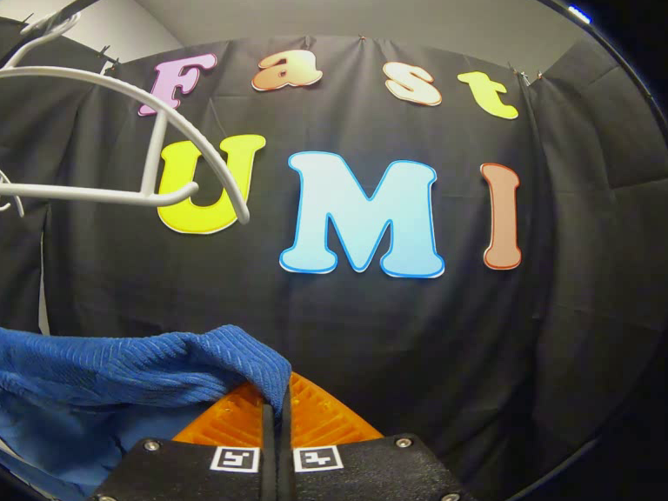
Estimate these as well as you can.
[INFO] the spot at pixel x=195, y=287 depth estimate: 0.57 metres
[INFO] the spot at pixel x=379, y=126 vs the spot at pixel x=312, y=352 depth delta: 0.09 metres
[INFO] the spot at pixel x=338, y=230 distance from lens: 0.59 metres
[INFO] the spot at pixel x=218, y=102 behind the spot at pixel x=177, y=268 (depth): 0.09 metres
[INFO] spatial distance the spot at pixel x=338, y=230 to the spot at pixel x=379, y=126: 0.34 metres
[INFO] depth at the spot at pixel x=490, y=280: 0.60 metres
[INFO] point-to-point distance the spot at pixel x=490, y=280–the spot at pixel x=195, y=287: 0.70 metres
